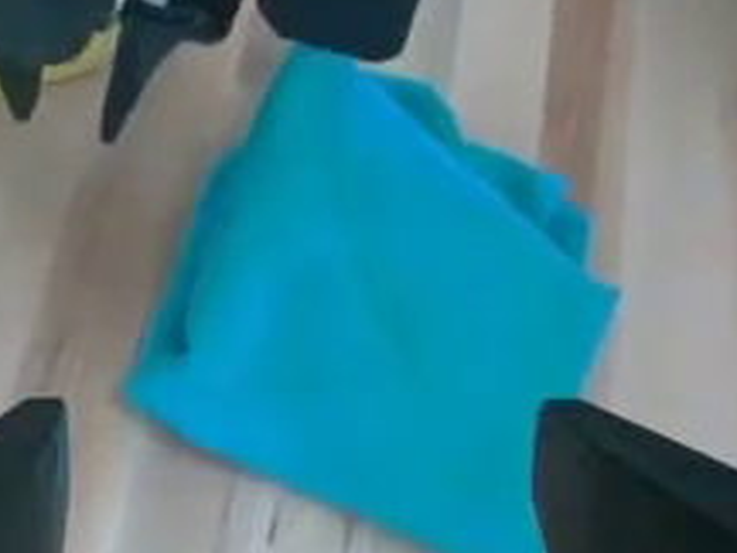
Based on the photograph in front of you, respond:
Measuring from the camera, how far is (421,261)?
0.402m

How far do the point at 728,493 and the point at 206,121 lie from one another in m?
0.332

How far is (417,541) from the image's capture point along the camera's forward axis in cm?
38.3

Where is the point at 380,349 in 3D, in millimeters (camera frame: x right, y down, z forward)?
(2, 24, 379)

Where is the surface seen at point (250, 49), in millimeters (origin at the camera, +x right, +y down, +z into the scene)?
(-46, -87, 420)

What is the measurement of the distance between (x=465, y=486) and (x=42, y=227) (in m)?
0.167

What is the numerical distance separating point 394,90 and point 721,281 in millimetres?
169

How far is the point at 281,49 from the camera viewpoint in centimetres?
42.6

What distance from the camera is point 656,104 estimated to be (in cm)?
50.9

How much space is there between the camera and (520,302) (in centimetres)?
42.0

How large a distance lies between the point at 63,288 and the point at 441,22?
205mm

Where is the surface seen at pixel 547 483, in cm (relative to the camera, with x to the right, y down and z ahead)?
(1.6, 1.9, 10.8)

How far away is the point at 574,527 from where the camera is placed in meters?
0.101

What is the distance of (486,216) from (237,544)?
6.10 inches

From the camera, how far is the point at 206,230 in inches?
14.74

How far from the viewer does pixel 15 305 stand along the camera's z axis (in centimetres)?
34.4

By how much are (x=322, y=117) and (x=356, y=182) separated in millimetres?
26

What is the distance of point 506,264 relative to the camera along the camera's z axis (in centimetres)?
42.2
